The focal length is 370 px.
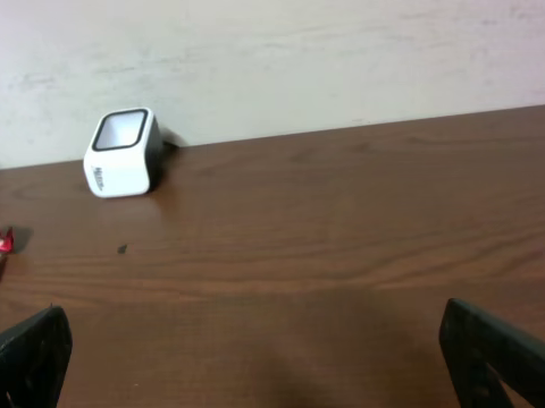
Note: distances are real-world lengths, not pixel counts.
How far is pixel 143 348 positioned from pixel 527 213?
376mm

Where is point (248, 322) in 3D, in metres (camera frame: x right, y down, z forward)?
(-0.020, 0.096, 0.298)

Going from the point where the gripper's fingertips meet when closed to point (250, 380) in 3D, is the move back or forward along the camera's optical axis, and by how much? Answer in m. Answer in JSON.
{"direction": "forward", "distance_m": 0.162}

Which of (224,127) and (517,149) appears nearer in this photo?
(517,149)

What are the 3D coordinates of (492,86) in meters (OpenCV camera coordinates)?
(0.327, -0.175, 0.566)

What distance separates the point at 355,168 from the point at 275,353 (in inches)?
11.28

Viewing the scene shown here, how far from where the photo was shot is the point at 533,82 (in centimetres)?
56.2

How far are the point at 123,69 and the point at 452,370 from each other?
1.941 feet

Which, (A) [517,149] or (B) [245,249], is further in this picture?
(A) [517,149]

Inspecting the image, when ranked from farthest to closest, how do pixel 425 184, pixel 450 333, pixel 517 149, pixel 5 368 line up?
pixel 517 149 > pixel 425 184 > pixel 450 333 > pixel 5 368

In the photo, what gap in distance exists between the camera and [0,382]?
6.7 centimetres

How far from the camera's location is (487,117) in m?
0.57

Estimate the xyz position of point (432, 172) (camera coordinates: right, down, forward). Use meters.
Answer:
(0.192, -0.038, 0.457)

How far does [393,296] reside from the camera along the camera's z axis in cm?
30.5

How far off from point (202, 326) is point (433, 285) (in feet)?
0.63

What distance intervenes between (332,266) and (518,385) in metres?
0.27

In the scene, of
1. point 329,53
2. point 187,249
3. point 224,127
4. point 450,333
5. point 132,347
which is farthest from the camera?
point 224,127

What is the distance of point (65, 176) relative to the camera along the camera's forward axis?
582mm

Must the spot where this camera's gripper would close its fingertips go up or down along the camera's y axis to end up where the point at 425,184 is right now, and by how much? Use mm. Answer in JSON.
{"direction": "up", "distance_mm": 57}

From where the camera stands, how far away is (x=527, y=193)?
40.1 centimetres

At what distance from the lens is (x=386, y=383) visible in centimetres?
24.5

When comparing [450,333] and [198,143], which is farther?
[198,143]

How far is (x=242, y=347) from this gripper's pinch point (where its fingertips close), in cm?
20.0

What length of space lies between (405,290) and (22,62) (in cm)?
62.9

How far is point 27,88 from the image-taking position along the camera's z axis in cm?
57.1

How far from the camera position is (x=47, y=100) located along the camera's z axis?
580mm

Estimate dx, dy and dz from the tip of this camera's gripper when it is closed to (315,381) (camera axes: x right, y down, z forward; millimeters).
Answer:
(35, 86, 156)
